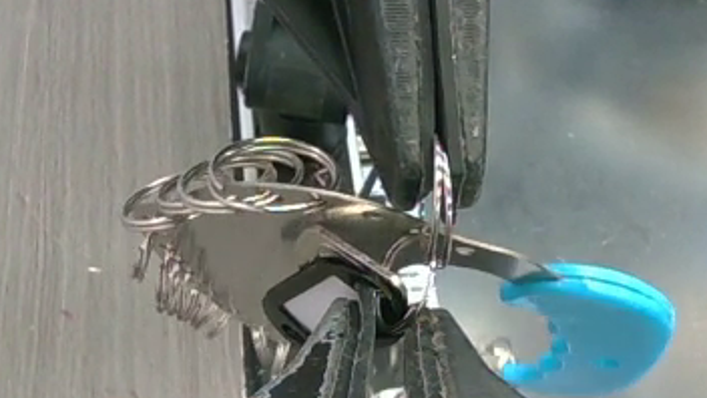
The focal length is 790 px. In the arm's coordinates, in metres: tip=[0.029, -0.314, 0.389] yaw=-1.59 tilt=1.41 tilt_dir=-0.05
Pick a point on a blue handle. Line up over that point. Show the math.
Blue handle: at (611, 320)
Where the gripper would land: (391, 319)
Gap right in the picture ≈ 0.046 m
Gap up in the picture ≈ 0.003 m
Picture right, in the arm's axes = (cos(yaw), sin(yaw)) = (cos(-1.59), sin(-1.59)) = (-0.019, -1.000)
Picture up, in the arm's axes = (-sin(yaw), cos(yaw)) = (1.000, -0.019)
Move = gap right * picture right + gap up * picture up = 0.046 * (-0.019, -1.000) + 0.003 * (1.000, -0.019) = (0.002, -0.046) m
New position = tip + move = (0.029, -0.314) + (0.002, -0.046) = (0.031, -0.360) m
Distance to move = sqrt(0.002^2 + (-0.046)^2) = 0.046 m
Lined up before the move (within 0.02 m)? 0.046 >= 0.02, so no
